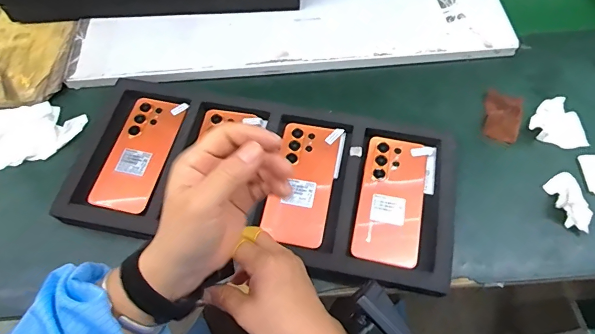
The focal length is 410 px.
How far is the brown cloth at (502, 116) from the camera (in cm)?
59.4
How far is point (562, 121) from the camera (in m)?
0.57
